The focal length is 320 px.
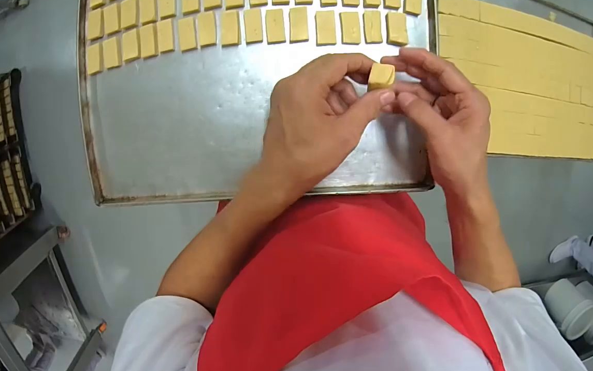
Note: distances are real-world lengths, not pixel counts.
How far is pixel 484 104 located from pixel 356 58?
0.121m

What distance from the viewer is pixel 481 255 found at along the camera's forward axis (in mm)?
307

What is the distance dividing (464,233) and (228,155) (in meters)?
0.282

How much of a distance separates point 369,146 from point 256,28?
0.188 meters

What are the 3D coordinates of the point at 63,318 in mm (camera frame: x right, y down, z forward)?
(-1366, 716, 1356)

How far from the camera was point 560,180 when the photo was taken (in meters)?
1.260

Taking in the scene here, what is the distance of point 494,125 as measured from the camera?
0.466 metres

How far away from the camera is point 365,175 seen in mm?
379

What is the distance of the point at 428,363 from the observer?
0.590 feet

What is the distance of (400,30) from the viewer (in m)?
0.317

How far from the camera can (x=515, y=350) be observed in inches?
7.63

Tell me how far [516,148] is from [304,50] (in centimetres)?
42.3

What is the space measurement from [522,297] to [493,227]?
10.7 centimetres

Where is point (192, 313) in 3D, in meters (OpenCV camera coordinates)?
(-0.106, 0.125, 0.289)

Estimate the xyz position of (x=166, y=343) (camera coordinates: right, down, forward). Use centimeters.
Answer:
(-11.5, 13.2, 23.3)

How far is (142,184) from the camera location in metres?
0.378

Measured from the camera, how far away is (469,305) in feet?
0.817
